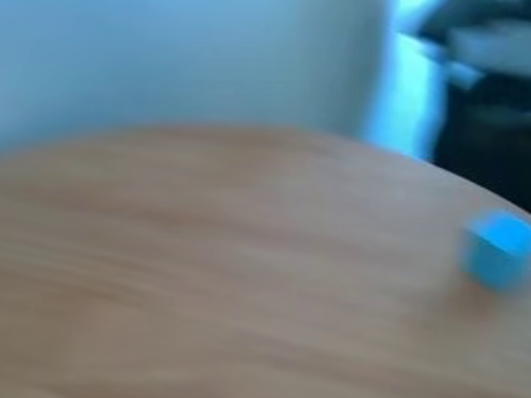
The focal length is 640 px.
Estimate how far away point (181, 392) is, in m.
0.345
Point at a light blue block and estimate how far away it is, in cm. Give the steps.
Pixel: (505, 243)
Edges: (484, 284), (513, 215)
Size in pixels = √((513 − 484)² + (284 − 215)²) = 75 px
Real size ≈ 4.4 cm
Distance = focal length × real size ÷ size in pixels = 640 × 4.4 ÷ 75 = 37.5 cm
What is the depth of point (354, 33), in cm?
110.1
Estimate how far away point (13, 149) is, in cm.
60.7
